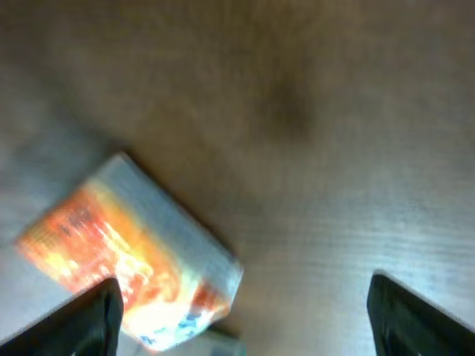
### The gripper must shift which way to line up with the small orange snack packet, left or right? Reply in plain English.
Confirmed: left.

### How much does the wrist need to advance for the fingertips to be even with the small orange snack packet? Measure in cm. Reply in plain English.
Something like 4.2 cm.

